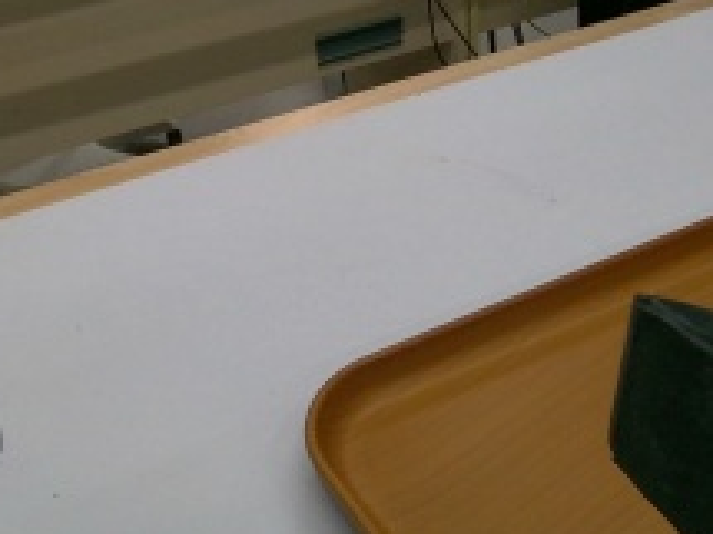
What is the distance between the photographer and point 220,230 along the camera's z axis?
338mm

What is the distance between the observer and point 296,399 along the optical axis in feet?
0.751

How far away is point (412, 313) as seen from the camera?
0.266 m

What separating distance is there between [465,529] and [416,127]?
11.24 inches

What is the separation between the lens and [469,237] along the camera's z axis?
1.022 feet

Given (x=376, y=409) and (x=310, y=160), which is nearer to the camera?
(x=376, y=409)

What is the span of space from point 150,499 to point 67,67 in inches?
49.12

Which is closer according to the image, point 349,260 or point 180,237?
point 349,260

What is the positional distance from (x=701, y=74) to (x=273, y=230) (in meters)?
0.277

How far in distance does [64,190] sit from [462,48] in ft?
4.488

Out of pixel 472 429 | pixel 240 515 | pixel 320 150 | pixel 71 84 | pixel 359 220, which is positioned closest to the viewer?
pixel 240 515

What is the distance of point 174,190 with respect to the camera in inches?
15.05

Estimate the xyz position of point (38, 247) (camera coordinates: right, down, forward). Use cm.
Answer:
(-15.8, -1.0, 33.8)

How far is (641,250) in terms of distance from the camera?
0.266 metres

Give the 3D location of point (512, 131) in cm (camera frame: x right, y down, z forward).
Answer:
(8.1, -7.2, 40.8)

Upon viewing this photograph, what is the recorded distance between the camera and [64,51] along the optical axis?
1.249 m

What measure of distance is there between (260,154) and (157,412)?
8.74 inches

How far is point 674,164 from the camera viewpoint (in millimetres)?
353

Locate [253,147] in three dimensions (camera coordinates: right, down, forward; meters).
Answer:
(-0.062, -0.071, 0.426)

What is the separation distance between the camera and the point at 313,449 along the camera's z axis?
7.42 inches

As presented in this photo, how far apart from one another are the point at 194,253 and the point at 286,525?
162mm

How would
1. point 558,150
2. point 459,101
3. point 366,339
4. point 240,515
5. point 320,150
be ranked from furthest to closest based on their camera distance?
1. point 459,101
2. point 320,150
3. point 558,150
4. point 366,339
5. point 240,515

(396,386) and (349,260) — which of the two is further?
(349,260)
